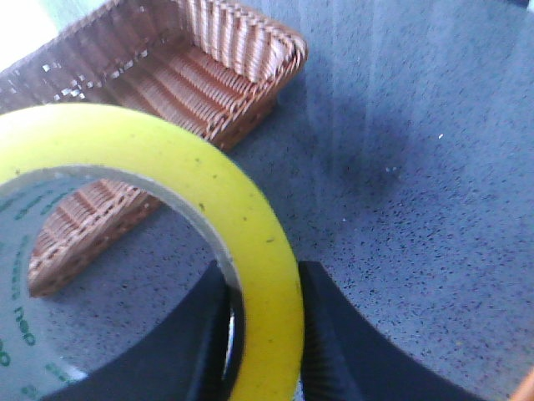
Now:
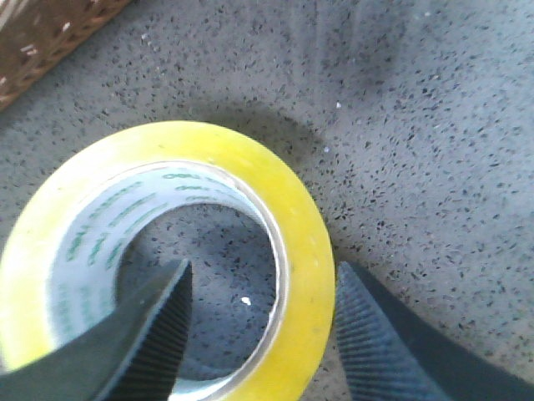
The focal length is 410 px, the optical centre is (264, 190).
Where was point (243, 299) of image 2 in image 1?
hidden
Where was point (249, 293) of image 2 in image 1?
hidden
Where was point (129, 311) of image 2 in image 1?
on the gripper
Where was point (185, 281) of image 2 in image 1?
on the gripper
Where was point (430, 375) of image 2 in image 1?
on the gripper
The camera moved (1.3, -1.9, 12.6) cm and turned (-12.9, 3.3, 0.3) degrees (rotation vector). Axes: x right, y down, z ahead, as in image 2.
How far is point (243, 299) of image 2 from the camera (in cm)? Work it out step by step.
In image 1: hidden, so can't triangulate
Depth ≈ 19.1 cm
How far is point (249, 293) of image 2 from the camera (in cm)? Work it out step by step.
In image 1: hidden, so can't triangulate
Depth ≈ 19.1 cm
